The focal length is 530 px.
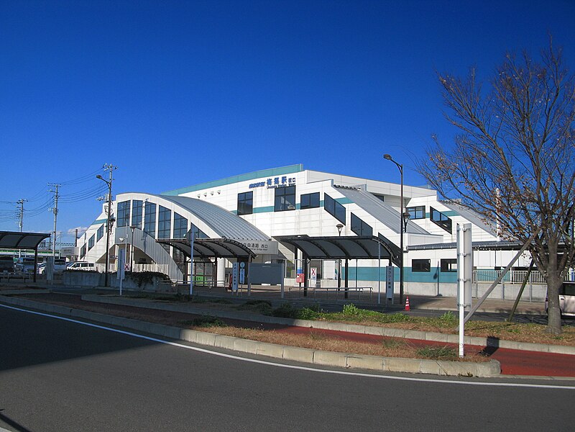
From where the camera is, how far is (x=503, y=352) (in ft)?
39.4

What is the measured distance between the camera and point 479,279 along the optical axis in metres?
36.8

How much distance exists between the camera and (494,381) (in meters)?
8.85

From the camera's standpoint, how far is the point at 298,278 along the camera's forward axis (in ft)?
150

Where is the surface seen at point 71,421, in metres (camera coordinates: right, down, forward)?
(-2.52, 2.40, 6.15)

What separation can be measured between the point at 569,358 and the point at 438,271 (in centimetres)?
3014

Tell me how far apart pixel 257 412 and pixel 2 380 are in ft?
14.4

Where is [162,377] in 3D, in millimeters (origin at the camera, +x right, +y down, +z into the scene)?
(-2056, 2645, 8633)

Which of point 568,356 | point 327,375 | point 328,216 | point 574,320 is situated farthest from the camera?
point 328,216

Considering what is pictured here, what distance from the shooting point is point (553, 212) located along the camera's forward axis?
572 inches

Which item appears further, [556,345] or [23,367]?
[556,345]

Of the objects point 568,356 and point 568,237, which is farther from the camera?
point 568,237

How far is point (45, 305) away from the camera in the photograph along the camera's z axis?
20688 mm

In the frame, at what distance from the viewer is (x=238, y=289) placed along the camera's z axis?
42406mm

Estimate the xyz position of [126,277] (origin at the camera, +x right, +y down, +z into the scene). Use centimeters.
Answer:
(-1201, 457, 3919)

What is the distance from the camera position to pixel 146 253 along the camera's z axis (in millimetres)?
61719

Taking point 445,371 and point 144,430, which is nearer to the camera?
point 144,430

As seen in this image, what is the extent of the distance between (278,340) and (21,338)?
20.9 ft

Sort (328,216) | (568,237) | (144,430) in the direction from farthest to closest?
1. (328,216)
2. (568,237)
3. (144,430)

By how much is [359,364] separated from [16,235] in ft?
112

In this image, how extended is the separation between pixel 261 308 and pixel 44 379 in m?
11.7

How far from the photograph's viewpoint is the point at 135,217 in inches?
2638

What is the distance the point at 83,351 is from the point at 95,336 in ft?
7.69
